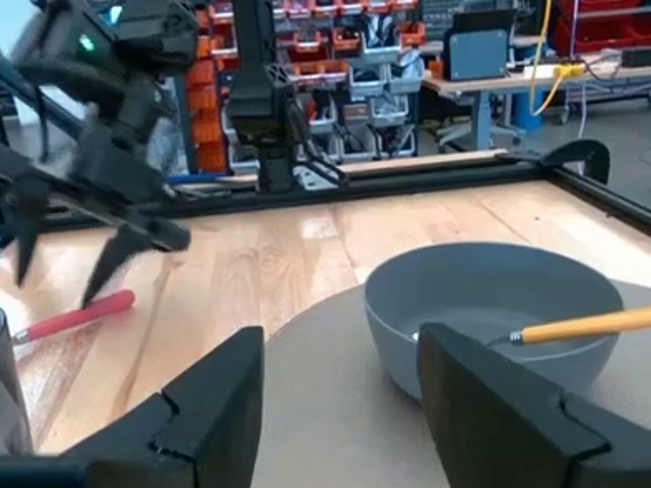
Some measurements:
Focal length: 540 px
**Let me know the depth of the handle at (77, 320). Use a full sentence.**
Measured from the camera, the handle at (77, 320) is 46.0 cm away.

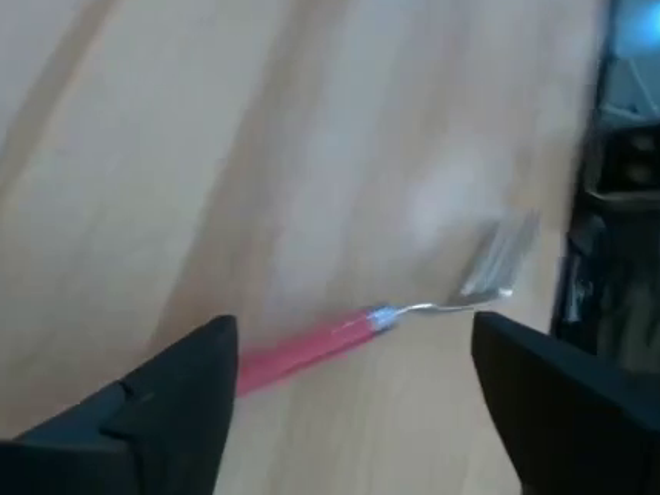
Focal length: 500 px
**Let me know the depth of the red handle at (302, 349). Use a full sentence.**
Measured from the camera, the red handle at (302, 349) is 15.0 cm away.

